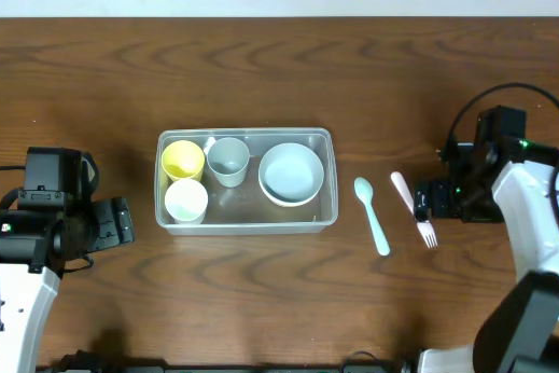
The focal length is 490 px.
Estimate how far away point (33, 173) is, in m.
0.528
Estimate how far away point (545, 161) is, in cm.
56.6
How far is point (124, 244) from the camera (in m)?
0.667
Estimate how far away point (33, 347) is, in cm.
44.9
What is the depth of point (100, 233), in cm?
64.8
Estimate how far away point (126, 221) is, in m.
0.668
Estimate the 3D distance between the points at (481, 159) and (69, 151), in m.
0.494
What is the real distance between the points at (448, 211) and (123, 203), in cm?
48.7
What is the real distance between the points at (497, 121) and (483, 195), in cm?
10.2
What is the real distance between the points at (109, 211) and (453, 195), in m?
0.503
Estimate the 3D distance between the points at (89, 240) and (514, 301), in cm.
46.4
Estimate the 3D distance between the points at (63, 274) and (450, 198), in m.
0.570
